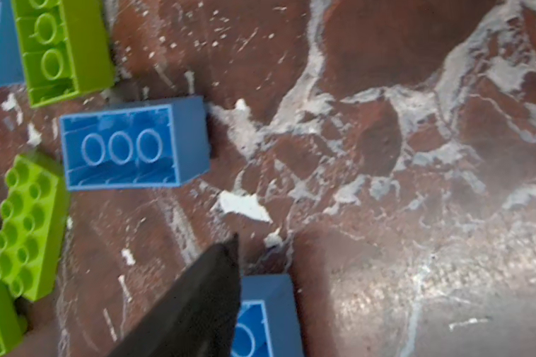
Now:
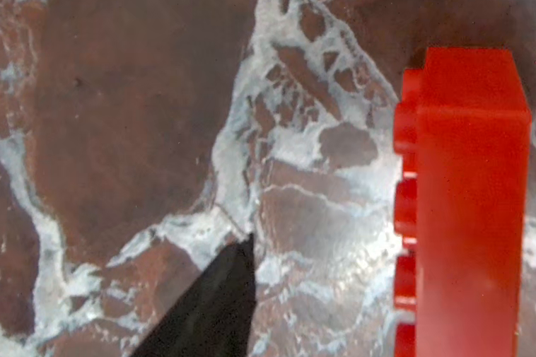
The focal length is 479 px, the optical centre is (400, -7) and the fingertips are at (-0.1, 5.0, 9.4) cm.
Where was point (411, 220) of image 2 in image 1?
out of view
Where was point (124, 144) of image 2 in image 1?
[393, 26]
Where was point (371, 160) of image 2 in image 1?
out of view
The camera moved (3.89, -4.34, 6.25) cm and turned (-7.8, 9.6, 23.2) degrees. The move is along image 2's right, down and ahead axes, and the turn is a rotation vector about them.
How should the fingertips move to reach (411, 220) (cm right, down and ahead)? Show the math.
Match in image 1: out of view, so can't triangulate
Estimated depth ≈ 8.9 cm
Right of the camera ≈ 0.2 cm
Down from the camera ≈ 4.0 cm
Offset = (right, down, depth) − fingertips = (0.2, 4.0, 8.9) − (-0.1, 5.0, 9.4) = (0.3, -1.0, -0.5) cm
If I closed now, would that point be between the fingertips? maybe
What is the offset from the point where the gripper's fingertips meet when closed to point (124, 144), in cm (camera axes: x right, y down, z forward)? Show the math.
Match in image 1: (393, 26)
Lens distortion: small
Without the rotation = (393, 26) rotated by (7.8, -9.6, -23.2) degrees = (315, -21)
Shift in x = 315 − 124 = 191 px
Pixels from centre = 315 − 400 = -85 px
Depth = (focal length × move right − pixels from centre × move ahead) / shift = (479 × 3.89 − (-85) × 6.25) / 191 = (1863.31 − (-531.25)) / 191 = 2394.56 / 191 = 12.5 cm
Right of the camera ≈ -7.2 cm
Down from the camera ≈ 3.7 cm
Offset = (right, down, depth) − fingertips = (-7.2, 3.7, 12.5) − (-0.1, 5.0, 9.4) = (-7.1, -1.3, 3.1) cm
If I closed now, would that point be between the fingertips? no
